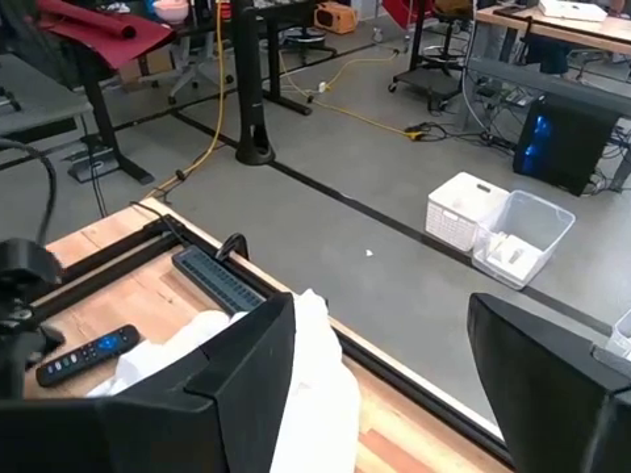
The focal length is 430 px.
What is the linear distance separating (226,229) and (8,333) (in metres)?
2.018

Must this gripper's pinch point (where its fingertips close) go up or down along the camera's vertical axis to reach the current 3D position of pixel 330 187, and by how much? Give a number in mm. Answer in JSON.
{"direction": "up", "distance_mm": 335}

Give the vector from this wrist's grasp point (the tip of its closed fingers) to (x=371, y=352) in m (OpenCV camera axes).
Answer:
(0.071, 0.166, 0.568)

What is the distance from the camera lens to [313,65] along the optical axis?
457.9 cm

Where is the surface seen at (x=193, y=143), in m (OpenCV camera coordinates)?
(-0.871, -0.668, 3.157)

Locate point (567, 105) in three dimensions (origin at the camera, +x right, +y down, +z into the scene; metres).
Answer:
(1.645, -0.857, 2.671)

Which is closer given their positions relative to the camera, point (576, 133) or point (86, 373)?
point (86, 373)

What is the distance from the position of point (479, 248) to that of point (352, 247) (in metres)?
0.662

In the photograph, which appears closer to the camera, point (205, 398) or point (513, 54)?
point (205, 398)

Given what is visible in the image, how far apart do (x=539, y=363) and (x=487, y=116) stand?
12.536ft

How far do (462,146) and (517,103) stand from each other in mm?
687

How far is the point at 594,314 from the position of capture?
1962mm

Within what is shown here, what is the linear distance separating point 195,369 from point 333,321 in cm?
67.2

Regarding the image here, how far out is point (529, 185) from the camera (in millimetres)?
2849

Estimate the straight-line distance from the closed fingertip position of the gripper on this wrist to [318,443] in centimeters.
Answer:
49.0

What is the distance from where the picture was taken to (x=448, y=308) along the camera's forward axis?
77.99 inches

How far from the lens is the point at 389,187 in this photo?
109.35 inches

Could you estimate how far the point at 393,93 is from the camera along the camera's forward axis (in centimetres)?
402.3

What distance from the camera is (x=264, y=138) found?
9.788ft

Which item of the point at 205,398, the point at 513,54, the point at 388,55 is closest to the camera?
the point at 205,398

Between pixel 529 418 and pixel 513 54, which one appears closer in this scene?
pixel 529 418

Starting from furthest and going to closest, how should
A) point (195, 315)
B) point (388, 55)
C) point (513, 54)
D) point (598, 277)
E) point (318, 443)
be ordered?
point (388, 55) → point (513, 54) → point (598, 277) → point (195, 315) → point (318, 443)

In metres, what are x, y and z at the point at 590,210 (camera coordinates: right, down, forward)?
(1.786, -0.167, 2.640)

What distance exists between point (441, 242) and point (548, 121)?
1245 mm

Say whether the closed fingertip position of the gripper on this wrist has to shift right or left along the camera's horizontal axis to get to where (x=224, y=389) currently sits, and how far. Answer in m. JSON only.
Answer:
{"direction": "left", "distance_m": 0.031}

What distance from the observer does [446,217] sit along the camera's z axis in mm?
2263

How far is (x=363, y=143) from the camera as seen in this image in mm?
3230
